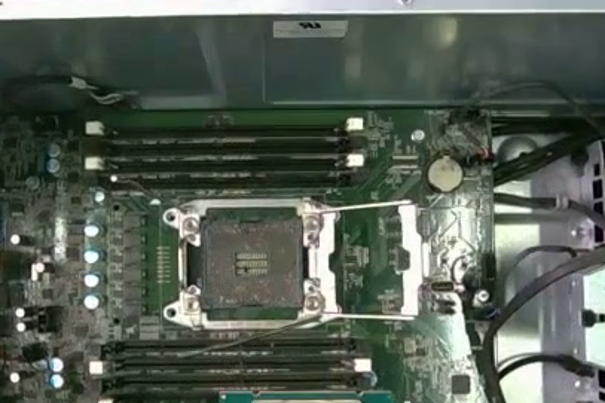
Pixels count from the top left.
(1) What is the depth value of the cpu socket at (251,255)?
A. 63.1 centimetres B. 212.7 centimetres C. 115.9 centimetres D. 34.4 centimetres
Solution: D. 34.4 centimetres
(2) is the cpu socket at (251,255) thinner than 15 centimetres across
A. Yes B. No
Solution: A. Yes
